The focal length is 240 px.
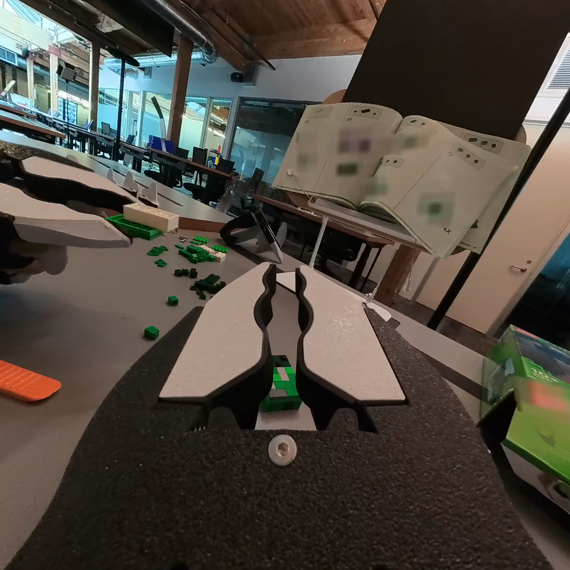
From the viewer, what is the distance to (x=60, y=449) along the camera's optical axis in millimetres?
129

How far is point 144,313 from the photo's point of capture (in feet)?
0.838

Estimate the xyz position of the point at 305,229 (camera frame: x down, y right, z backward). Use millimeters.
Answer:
(-478, 175, -2054)

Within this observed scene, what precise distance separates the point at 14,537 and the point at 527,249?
12.811ft

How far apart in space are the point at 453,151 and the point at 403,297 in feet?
11.326

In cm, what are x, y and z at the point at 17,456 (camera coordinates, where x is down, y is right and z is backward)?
(8.7, -13.5, -12.1)

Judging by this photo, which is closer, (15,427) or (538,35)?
(15,427)

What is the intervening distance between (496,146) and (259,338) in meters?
0.492

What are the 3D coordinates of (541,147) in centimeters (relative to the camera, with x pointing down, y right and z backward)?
(-60.5, 112.7, -105.2)

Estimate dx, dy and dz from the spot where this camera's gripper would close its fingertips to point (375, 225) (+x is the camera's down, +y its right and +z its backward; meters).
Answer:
(-0.091, 0.152, -0.258)

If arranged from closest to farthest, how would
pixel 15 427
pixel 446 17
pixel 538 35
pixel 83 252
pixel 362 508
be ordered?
pixel 362 508 < pixel 15 427 < pixel 83 252 < pixel 538 35 < pixel 446 17

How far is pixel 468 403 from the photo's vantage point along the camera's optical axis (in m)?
0.292

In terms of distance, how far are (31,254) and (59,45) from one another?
8038mm

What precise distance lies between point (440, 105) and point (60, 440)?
0.594 m

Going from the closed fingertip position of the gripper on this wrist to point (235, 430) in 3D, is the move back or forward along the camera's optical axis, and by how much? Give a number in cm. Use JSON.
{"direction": "back", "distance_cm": 8.8}

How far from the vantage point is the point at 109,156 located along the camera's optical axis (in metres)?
4.536

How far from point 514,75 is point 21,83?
8041 mm

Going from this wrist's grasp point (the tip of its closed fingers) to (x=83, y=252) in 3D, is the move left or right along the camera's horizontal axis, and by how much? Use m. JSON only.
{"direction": "left", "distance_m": 0.282}

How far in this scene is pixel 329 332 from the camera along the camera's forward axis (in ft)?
0.273

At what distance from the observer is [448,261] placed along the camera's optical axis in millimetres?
3210

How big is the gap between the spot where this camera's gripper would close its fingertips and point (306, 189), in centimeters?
35.0

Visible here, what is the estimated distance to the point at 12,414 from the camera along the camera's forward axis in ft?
0.448

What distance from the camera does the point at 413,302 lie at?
11.391 ft

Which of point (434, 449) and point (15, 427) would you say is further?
point (15, 427)

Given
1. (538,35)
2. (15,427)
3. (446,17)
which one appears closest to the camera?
(15,427)

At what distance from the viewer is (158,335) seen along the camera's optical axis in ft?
0.762

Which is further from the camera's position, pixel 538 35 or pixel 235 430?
pixel 538 35
